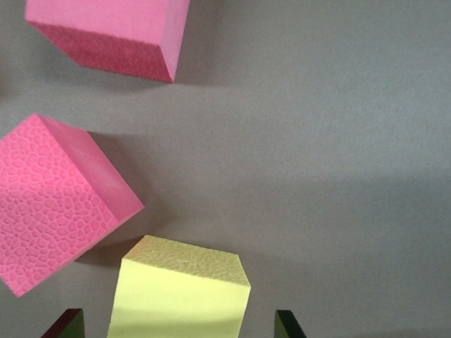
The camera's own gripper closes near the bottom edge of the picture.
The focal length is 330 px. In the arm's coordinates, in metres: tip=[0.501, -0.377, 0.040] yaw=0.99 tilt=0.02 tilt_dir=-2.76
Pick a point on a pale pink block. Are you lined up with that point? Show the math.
Pale pink block: pixel (44, 195)
Spot straight below the gripper: (179, 328)
Gap right in the picture ≈ -0.056 m
Gap up in the picture ≈ 0.069 m
Picture right, in the arm's axes = (cos(yaw), sin(yaw)) = (cos(0.99), sin(0.99)) = (0.549, 0.836)
Picture up, in the arm's axes = (-sin(yaw), cos(yaw)) = (-0.836, 0.549)
Move = gap right × picture right + gap up × picture up = -0.056 × (0.549, 0.836) + 0.069 × (-0.836, 0.549) = (-0.088, -0.009) m
Goal = tip + move = (0.501, -0.377) + (-0.088, -0.009) = (0.413, -0.386) m
Distance to move = √((-0.088)² + (-0.009)²) = 0.088 m
Lined up (within 0.02 m)? 0.088 ≥ 0.02, so no
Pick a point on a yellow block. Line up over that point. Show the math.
Yellow block: pixel (183, 294)
Spot straight below the gripper: (179, 328)
Gap right in the picture ≈ 0.004 m
Gap up in the picture ≈ 0.023 m
Picture right, in the arm's axes = (cos(yaw), sin(yaw)) = (cos(0.99), sin(0.99)) = (0.549, 0.836)
Picture up, in the arm's axes = (-sin(yaw), cos(yaw)) = (-0.836, 0.549)
Move = gap right × picture right + gap up × picture up = 0.004 × (0.549, 0.836) + 0.023 × (-0.836, 0.549) = (-0.017, 0.016) m
Goal = tip + move = (0.501, -0.377) + (-0.017, 0.016) = (0.484, -0.361) m
Distance to move = √((-0.017)² + 0.016²) = 0.023 m
Already lined up (within 0.02 m)? 0.023 ≥ 0.02, so no
